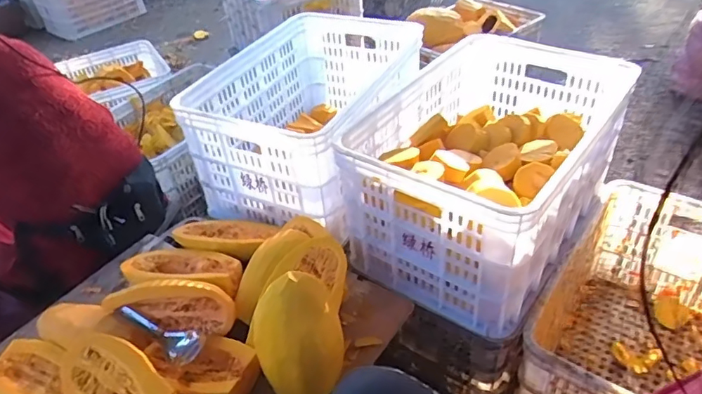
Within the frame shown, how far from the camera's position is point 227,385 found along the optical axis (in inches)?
30.50

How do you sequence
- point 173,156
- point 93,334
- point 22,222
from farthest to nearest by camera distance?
point 173,156 → point 22,222 → point 93,334

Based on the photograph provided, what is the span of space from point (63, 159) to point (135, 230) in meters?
0.202

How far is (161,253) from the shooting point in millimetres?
1020

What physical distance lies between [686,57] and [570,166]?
1610 millimetres

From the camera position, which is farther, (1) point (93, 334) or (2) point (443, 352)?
(2) point (443, 352)

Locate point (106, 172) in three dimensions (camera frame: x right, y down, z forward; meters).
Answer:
(-0.533, -0.054, 1.126)

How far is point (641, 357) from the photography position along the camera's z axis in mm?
1119

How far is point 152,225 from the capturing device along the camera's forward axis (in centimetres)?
115.9

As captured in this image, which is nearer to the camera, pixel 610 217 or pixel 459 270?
pixel 459 270

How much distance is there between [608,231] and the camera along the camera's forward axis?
123.0 centimetres

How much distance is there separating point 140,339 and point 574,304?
0.948 m

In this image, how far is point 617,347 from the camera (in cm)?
114.4

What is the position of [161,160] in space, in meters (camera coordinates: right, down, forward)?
(-0.511, -0.099, 1.401)

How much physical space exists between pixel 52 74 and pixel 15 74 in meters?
0.074

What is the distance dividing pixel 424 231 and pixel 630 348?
24.79 inches

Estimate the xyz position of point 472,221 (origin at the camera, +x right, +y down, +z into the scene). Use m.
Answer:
(0.179, 0.036, 0.768)

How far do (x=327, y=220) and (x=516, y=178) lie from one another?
375 mm

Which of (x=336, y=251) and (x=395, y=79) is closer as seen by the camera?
(x=336, y=251)

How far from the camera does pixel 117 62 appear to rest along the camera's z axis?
1953 millimetres

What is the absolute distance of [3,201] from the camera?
1035 millimetres

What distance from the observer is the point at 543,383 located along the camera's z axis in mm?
879

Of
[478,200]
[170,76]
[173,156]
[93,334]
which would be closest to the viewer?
[478,200]
